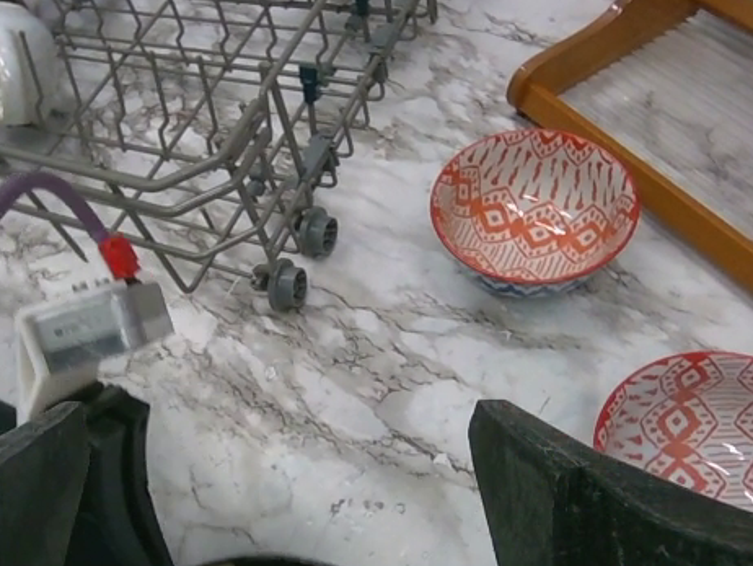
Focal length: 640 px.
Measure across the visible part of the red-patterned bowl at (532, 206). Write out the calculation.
Actual span ≈ 10.4 cm
Opposite edges: (474, 270), (594, 143)
Span in pixels = √((594 − 474)² + (270 − 143)²) = 175 px
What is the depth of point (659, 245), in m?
0.411
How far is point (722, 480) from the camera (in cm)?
32.5
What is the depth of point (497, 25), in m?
0.549
